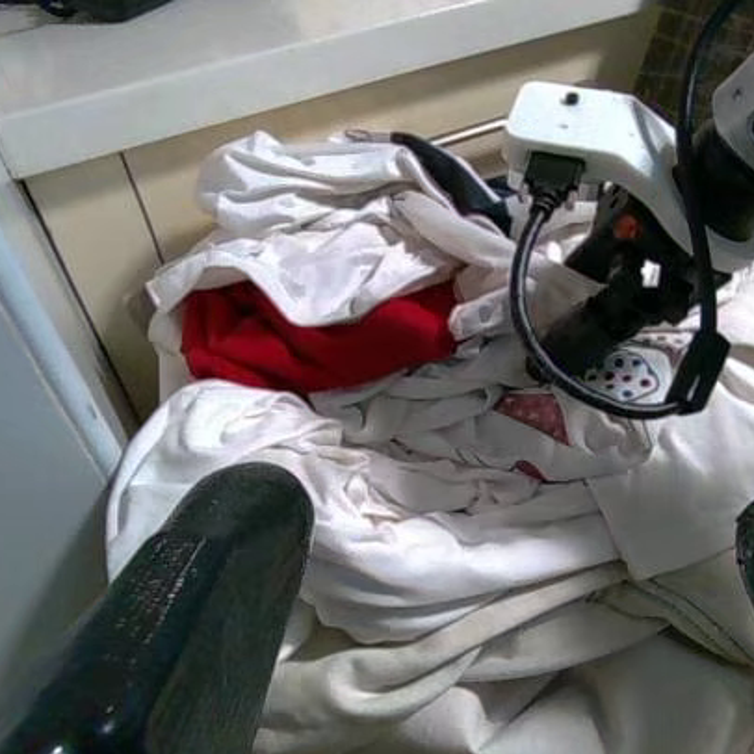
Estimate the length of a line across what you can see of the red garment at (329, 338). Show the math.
Physical size ≈ 14.4 cm
Endpoints: (182, 338), (452, 338)
Size in the image = 452 - 182 = 270 px
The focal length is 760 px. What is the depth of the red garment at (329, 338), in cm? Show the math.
Distance from the camera = focal length * physical size / size in the image = 760 * 14.4 / 270 = 40.5 cm
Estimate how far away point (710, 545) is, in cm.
33.3
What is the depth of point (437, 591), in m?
0.295
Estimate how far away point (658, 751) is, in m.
0.350
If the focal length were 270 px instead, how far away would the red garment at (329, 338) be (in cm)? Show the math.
Distance from the camera = focal length * physical size / size in the image = 270 * 14.4 / 270 = 14.4 cm
